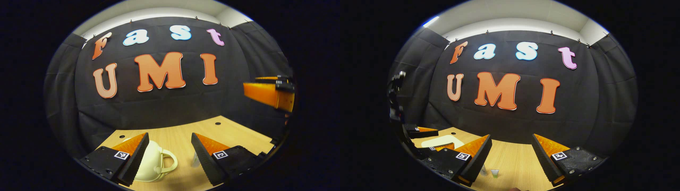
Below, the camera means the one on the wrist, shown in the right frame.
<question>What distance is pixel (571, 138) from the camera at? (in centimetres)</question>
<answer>The camera is 60.2cm from pixel (571, 138).</answer>
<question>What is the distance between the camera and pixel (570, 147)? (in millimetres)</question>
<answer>The camera is 613mm from pixel (570, 147).</answer>
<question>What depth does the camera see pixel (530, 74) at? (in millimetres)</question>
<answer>Its depth is about 589mm.</answer>
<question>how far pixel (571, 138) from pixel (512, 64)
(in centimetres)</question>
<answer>Estimated: 89.4cm.</answer>
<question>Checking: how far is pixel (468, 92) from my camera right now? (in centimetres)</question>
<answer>It's roughly 67.5cm from the lens.</answer>
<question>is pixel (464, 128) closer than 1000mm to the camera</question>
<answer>yes</answer>
